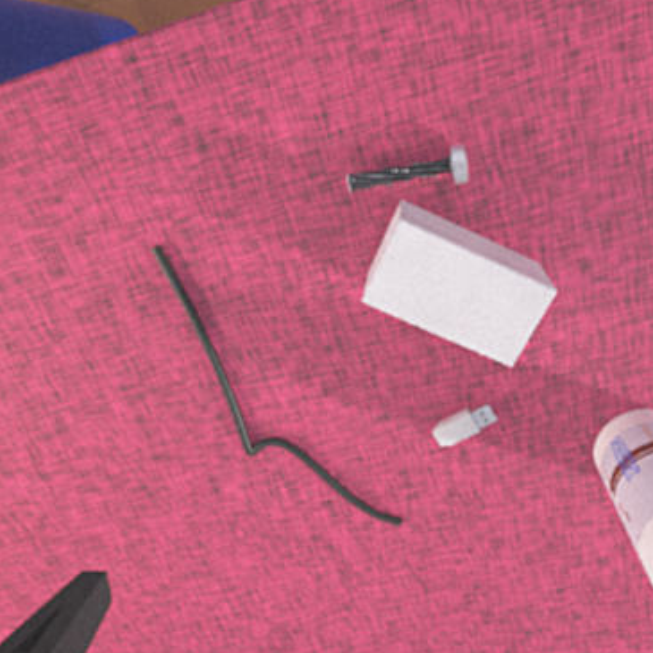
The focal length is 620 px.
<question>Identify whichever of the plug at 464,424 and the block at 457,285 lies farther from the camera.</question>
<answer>The plug is more distant.</answer>
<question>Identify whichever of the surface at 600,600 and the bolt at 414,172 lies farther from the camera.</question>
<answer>The surface at 600,600 is more distant.</answer>
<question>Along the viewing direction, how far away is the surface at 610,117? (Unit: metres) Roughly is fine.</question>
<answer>I'd estimate 0.30 m.</answer>
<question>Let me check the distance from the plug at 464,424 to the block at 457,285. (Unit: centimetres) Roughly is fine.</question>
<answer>Approximately 11 cm.</answer>
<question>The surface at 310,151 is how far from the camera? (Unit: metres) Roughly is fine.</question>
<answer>Roughly 0.33 m from the viewpoint.</answer>
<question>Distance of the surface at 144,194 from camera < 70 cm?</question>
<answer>Yes.</answer>
